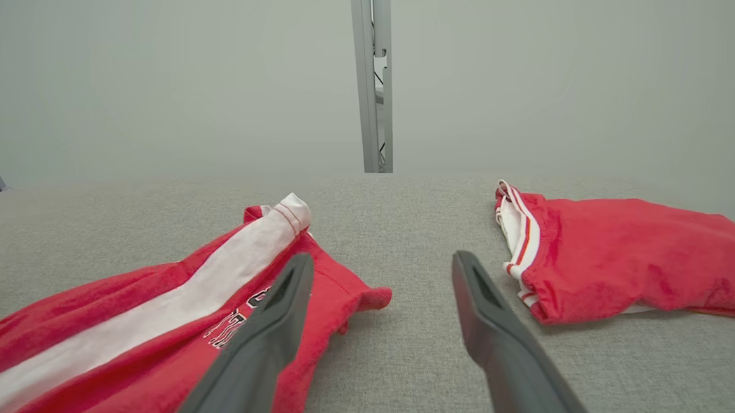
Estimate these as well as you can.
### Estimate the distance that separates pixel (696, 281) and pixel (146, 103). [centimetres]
Best guess: 96.9 cm.

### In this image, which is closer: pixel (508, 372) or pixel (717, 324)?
Pixel (508, 372), by the look of it.

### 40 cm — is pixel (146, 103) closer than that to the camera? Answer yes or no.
no

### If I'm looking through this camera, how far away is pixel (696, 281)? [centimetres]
About 21.9 cm from the camera.

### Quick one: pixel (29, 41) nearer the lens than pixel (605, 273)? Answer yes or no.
no

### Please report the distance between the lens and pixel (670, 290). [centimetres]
22.0 cm or so.

